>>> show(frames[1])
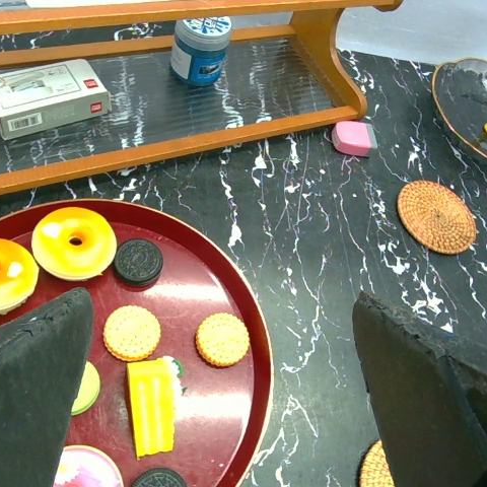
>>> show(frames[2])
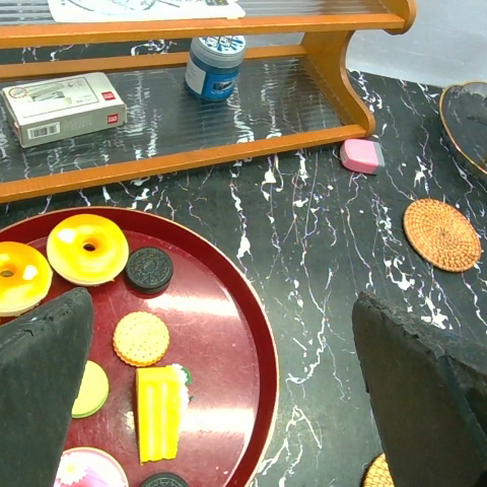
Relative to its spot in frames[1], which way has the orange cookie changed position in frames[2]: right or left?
left
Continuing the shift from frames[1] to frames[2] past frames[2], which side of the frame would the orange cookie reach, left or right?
left
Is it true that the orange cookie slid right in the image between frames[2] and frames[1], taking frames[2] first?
yes
